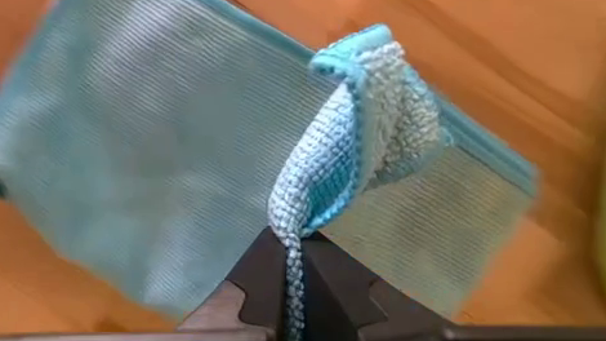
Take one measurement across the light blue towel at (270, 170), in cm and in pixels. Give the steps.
Real size ≈ 24.3 cm
Endpoints: (42, 25), (464, 295)
Size in pixels = √((464 − 42)² + (295 − 25)²) = 501 px
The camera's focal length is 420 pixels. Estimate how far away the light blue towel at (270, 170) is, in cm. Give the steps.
Distance from the camera = focal length × real size / size in pixels = 420 × 24.3 / 501 = 20.4 cm
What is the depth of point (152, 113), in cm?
20.4
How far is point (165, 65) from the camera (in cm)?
20.0
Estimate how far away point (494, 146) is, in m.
0.188
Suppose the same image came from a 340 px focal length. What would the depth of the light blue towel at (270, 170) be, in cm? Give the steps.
Distance from the camera = focal length × real size / size in pixels = 340 × 24.3 / 501 = 16.5 cm
